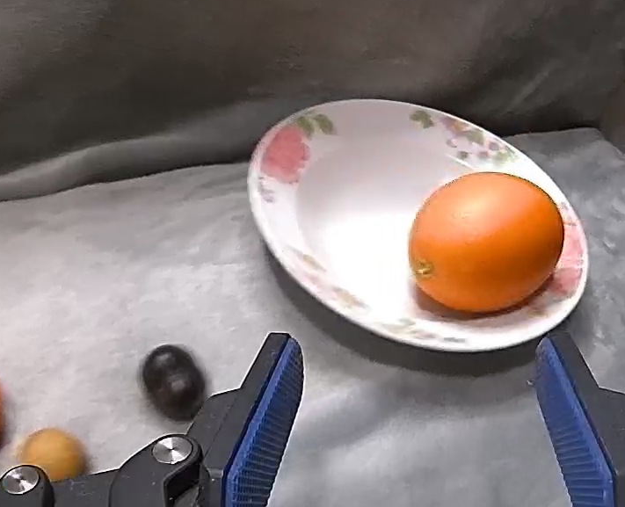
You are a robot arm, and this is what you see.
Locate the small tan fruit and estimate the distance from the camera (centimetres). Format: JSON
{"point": [51, 452], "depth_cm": 15.8}

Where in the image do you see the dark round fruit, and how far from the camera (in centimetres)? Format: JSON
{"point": [172, 381], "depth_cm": 19.1}

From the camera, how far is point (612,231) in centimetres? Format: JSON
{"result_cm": 32.0}

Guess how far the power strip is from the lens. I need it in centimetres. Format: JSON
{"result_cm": null}

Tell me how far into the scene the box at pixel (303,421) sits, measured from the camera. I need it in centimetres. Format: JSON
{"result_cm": null}

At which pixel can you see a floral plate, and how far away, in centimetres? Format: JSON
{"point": [334, 184], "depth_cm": 29.5}

